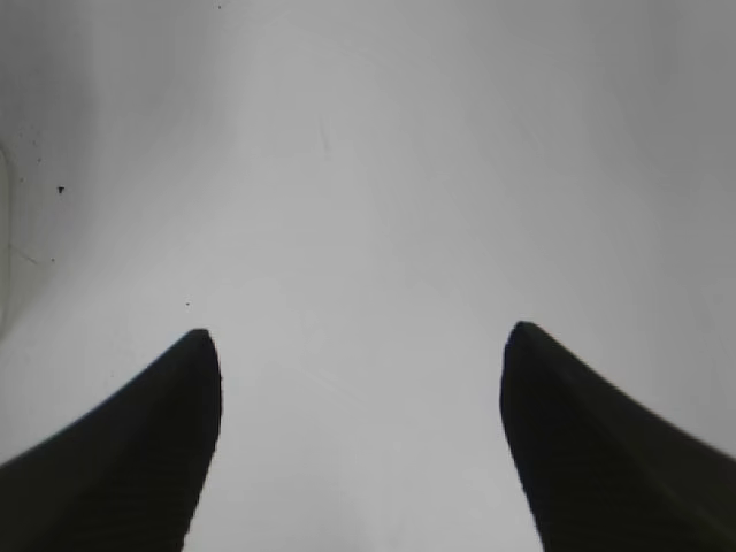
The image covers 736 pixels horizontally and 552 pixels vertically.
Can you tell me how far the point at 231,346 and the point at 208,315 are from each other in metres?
0.02

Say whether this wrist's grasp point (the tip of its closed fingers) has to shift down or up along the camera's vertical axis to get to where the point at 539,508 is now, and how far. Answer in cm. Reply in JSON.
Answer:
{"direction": "down", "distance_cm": 2.1}

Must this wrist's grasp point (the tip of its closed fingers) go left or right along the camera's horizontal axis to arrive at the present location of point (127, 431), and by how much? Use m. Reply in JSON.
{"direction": "left", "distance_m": 0.033}

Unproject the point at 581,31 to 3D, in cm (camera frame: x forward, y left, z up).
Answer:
(29.6, -11.0, 11.7)

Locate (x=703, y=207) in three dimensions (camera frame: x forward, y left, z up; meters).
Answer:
(0.299, -0.175, 0.025)

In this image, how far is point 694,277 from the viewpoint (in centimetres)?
29.9

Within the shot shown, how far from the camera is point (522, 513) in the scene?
297 millimetres

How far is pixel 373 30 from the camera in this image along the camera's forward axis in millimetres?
293

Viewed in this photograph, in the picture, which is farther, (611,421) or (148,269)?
(148,269)

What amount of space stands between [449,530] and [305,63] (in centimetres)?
25.4

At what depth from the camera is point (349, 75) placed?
0.963ft

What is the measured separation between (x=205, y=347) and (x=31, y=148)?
0.792 ft

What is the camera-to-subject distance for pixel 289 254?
0.963ft

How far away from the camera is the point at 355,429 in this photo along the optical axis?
295mm

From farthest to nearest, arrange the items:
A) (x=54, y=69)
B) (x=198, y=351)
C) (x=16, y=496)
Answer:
(x=54, y=69) → (x=198, y=351) → (x=16, y=496)

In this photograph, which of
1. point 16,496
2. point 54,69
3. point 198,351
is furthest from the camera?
point 54,69

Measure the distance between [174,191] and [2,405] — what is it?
0.461ft

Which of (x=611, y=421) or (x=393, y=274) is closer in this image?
(x=611, y=421)

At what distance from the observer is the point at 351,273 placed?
0.29 metres

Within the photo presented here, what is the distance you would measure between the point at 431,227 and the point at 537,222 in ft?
0.18

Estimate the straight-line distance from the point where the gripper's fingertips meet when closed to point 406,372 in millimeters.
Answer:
179

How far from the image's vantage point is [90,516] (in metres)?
0.07

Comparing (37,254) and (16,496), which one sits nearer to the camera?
(16,496)

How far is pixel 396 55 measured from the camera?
0.964 ft

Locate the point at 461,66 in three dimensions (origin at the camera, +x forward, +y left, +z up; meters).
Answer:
(0.295, -0.047, 0.098)

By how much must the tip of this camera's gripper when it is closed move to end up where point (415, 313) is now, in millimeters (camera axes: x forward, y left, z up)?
(174, -25, -5)

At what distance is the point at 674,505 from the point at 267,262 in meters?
0.25
